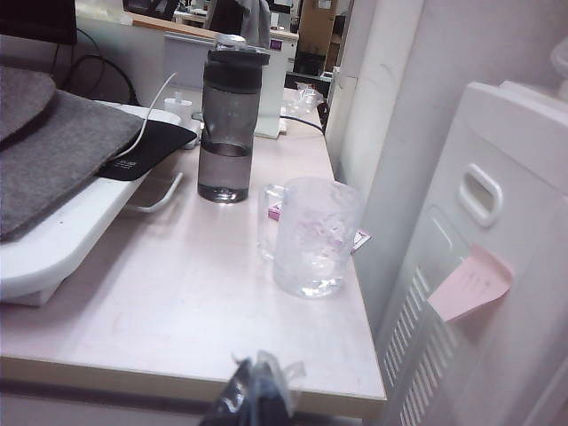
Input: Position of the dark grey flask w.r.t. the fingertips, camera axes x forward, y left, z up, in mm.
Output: (411, 70, 150)
